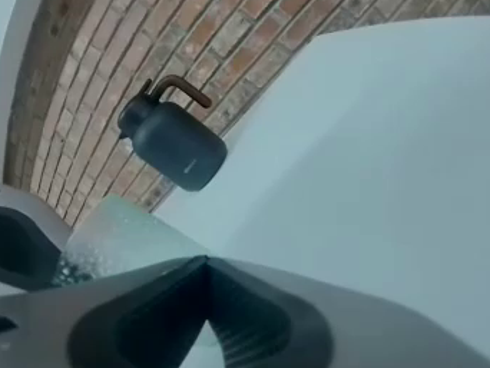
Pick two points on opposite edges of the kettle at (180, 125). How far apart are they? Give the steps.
True size ≈ 17.6 cm
Edge pixels: (150, 167), (204, 94)
Apparent size = √((204 − 150)² + (167 − 94)²) = 91 px
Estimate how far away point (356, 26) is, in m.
0.42
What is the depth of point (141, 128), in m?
0.39
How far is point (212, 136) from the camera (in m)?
0.42
